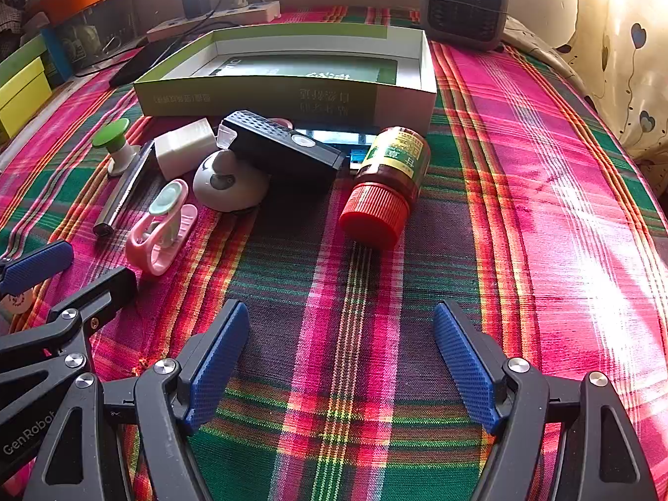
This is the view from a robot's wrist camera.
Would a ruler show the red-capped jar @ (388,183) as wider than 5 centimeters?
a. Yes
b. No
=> b
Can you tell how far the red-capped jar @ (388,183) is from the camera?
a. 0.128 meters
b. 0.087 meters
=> a
